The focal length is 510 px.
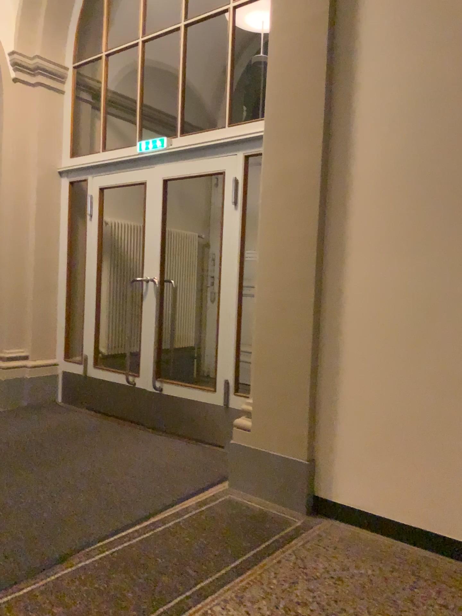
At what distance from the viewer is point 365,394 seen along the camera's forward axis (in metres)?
2.65

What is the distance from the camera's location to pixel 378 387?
2.61 m

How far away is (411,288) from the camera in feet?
8.22

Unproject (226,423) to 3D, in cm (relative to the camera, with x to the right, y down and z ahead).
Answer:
(-3, 92, 383)

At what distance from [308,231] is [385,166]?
505mm

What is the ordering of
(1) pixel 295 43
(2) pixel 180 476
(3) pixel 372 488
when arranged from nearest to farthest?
1. (3) pixel 372 488
2. (1) pixel 295 43
3. (2) pixel 180 476

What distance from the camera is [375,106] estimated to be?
2609 mm

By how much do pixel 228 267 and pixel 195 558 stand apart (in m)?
2.05

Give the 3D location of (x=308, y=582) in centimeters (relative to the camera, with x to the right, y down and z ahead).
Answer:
(32, 117, 212)

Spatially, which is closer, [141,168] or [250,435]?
[250,435]

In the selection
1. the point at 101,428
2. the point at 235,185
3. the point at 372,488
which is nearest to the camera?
the point at 372,488

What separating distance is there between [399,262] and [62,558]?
2068 millimetres

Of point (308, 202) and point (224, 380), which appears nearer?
point (308, 202)

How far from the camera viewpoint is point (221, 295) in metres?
3.83

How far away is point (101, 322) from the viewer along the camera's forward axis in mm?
4816

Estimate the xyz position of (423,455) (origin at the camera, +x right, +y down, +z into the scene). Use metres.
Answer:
(0.93, 0.74, 2.46)

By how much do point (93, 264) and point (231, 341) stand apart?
170 centimetres

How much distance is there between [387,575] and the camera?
2.20 metres

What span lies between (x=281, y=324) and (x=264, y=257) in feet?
1.31

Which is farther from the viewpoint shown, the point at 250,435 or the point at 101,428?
the point at 101,428

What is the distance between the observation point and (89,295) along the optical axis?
15.6ft

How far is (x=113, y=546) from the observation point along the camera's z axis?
2.34 m

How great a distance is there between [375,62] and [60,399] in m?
3.86
